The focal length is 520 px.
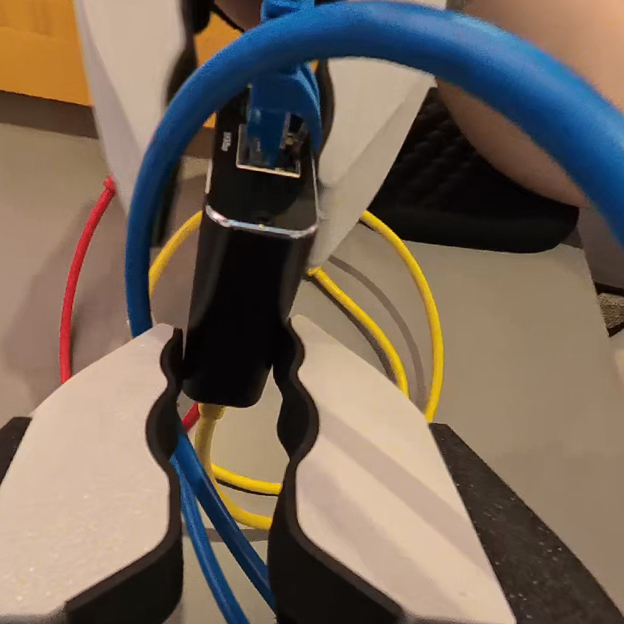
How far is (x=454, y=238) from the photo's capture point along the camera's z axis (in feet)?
1.245

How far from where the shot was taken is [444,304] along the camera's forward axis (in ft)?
1.184

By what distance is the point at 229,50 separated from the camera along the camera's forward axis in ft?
0.260

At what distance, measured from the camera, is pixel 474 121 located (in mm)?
362

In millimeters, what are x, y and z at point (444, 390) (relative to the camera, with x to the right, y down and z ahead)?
(77, 50, 332)

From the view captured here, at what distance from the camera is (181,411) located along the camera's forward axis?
0.272 meters

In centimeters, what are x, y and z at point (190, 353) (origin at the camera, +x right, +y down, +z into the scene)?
(-2.9, 1.0, 11.7)

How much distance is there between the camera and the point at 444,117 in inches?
16.08

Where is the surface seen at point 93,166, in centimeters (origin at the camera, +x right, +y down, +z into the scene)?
(-13.8, -8.9, 31.8)

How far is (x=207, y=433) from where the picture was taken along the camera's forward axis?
0.157m

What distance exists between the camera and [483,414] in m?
0.333

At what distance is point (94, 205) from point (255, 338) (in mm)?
239

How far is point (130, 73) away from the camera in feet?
0.370
